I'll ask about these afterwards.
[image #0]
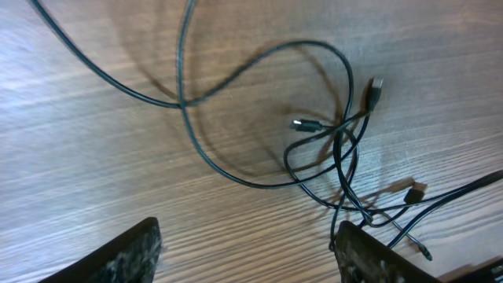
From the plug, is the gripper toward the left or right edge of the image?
Left.
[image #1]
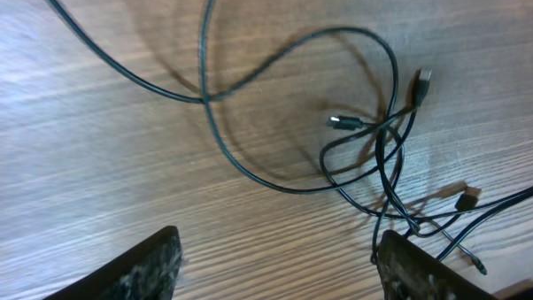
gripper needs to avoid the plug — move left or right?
Left.
